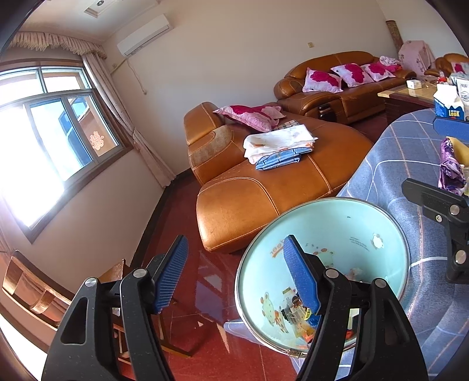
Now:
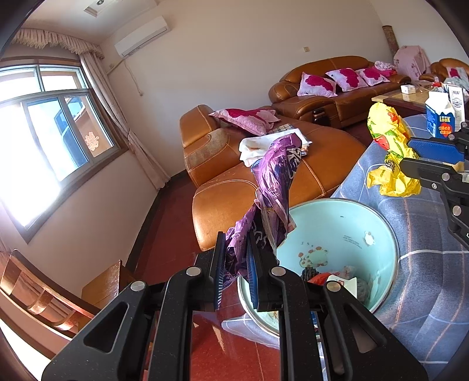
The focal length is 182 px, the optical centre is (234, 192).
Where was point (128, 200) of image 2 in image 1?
[134, 198]
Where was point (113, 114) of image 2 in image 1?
[118, 113]
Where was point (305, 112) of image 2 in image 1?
[310, 108]
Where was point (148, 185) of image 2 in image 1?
[154, 183]
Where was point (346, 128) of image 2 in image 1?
[352, 124]
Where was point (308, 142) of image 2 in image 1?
[313, 138]
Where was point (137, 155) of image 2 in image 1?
[142, 153]
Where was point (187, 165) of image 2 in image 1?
[192, 162]
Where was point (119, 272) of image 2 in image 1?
[122, 271]
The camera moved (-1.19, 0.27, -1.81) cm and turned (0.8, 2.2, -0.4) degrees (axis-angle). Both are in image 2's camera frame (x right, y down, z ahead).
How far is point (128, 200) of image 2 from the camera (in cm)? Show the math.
In image 1: (134, 198)
Lens distortion: too large to triangulate
Depth by eye ~ 169.4 cm
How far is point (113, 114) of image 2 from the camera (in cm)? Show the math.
In image 1: (118, 113)
Lens distortion: too large to triangulate
Depth by eye ~ 175.3 cm
